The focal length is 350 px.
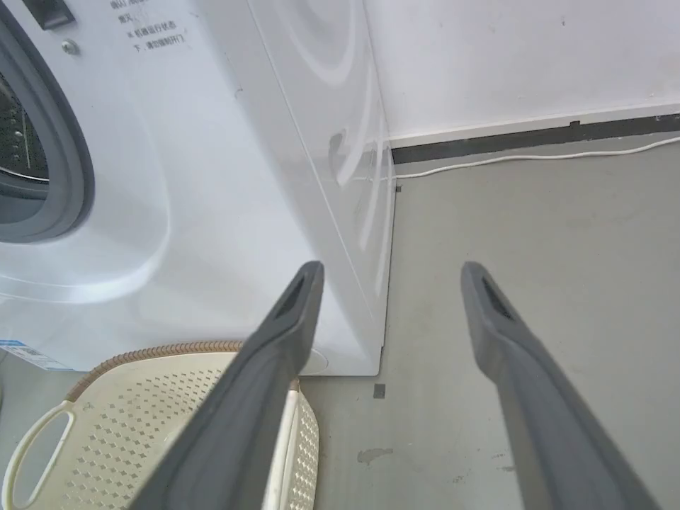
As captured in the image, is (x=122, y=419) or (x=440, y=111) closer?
(x=122, y=419)

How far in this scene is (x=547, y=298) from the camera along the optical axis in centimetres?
49.8

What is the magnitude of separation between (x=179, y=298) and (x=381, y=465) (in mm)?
308

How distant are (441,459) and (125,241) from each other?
0.421 metres

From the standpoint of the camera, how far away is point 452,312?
0.533 m

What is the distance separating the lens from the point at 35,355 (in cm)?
60.3

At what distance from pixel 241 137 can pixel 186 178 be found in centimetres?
5.9

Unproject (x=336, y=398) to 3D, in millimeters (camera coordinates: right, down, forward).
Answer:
(-6, 204, 500)

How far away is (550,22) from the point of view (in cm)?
55.1

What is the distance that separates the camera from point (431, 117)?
28.11 inches

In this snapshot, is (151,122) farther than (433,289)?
No

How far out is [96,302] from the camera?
1.359 ft

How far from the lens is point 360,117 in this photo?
1.622 feet

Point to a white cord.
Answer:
(569, 156)

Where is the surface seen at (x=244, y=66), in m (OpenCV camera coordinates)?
(-0.055, -0.109, 0.205)

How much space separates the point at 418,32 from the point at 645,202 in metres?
0.513

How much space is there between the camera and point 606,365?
413 mm

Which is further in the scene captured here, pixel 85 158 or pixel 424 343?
pixel 424 343
